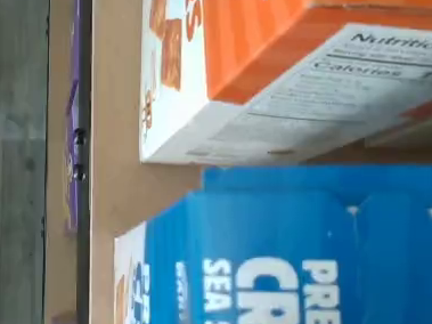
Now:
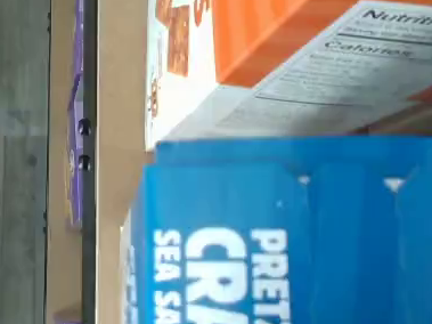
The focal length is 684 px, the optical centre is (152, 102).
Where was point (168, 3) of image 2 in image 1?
[161, 15]
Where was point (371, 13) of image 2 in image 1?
[359, 36]
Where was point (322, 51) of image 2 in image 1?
[311, 71]
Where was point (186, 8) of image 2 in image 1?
[179, 22]
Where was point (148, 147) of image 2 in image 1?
[143, 158]
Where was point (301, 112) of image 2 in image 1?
[294, 127]
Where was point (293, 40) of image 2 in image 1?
[282, 60]
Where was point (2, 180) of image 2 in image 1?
[1, 184]
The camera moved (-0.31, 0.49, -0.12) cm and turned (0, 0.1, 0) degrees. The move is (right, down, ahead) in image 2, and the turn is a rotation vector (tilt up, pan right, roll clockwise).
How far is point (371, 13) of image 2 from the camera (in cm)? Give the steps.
In image 1: (359, 36)
Lens distortion: small
Corrected for the turn = (359, 36) rotated by (0, -0.1, 0) degrees = (358, 36)
Disparity in y = 36 - 13 = 23 px
Pixels from centre = 36 - 102 = -66 px
Depth = (focal length × move down - pixels from centre × move ahead) / disparity = (684 × 0.49 - (-66) × (-0.12)) / 23 = (335.16 - 7.92) / 23 = 327.24 / 23 = 14.2 cm
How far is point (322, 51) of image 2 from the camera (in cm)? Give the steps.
In image 1: (311, 71)
Lens distortion: small
Corrected for the turn = (311, 71) rotated by (0, -0.1, 0) degrees = (310, 71)
Disparity in y = 71 - 51 = 20 px
Pixels from centre = 71 - 102 = -31 px
Depth = (focal length × move down - pixels from centre × move ahead) / disparity = (684 × 0.49 - (-31) × (-0.12)) / 20 = (335.16 - 3.72) / 20 = 331.44 / 20 = 16.6 cm
